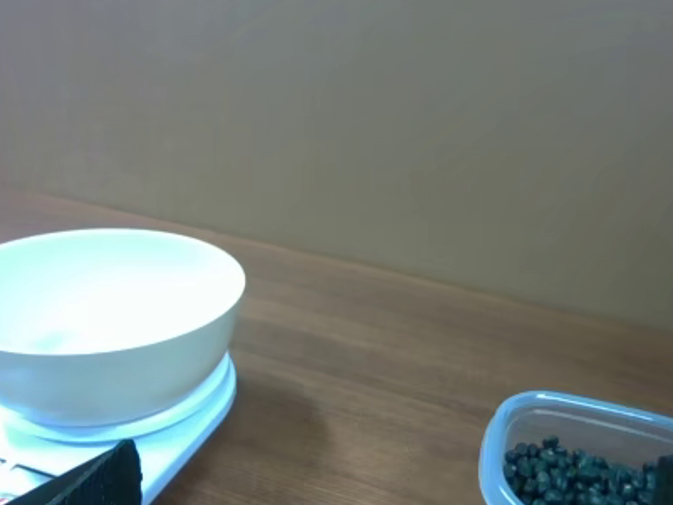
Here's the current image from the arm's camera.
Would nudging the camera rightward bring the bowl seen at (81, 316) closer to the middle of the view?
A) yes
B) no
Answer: B
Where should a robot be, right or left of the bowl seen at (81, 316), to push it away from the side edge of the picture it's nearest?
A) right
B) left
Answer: B
